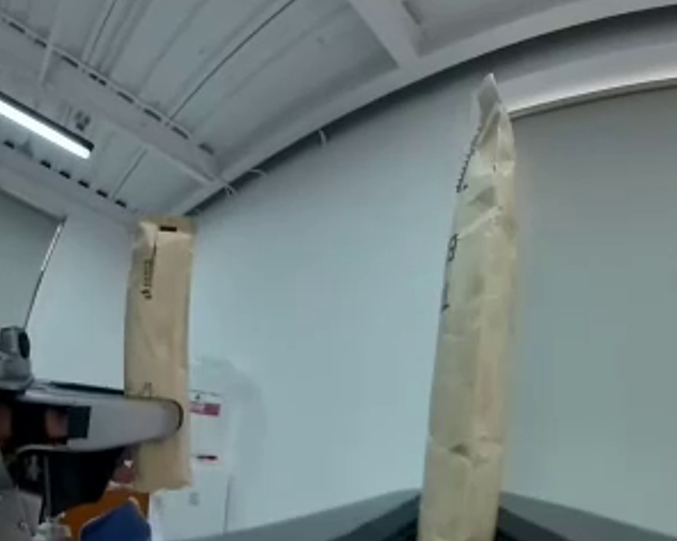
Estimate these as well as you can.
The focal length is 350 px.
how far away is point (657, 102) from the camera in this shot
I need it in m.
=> 0.96 meters, roughly.
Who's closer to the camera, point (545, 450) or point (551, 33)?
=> Point (545, 450) is closer.
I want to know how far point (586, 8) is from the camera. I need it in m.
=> 1.00 meters or so.
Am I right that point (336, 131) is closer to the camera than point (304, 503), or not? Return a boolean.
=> False
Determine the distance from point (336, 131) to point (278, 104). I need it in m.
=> Somewhere around 0.44 meters.
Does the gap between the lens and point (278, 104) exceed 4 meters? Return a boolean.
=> False
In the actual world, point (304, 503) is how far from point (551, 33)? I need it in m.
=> Around 2.37 meters.
